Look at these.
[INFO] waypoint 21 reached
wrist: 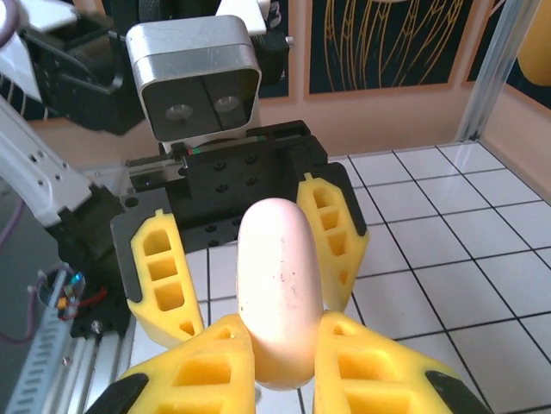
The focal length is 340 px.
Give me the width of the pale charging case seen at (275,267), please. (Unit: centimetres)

2.2 centimeters

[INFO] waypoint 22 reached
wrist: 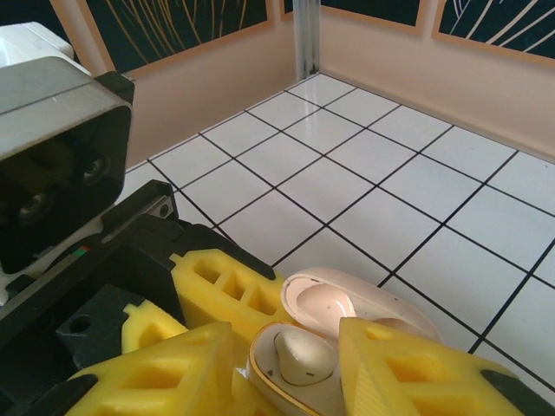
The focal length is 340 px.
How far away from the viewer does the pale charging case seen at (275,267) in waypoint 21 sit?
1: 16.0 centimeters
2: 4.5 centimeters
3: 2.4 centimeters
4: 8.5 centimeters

4

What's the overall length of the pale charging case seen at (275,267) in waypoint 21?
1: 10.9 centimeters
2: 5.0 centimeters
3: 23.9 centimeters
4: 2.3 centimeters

2

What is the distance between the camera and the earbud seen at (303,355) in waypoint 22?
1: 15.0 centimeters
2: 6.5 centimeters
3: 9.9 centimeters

3

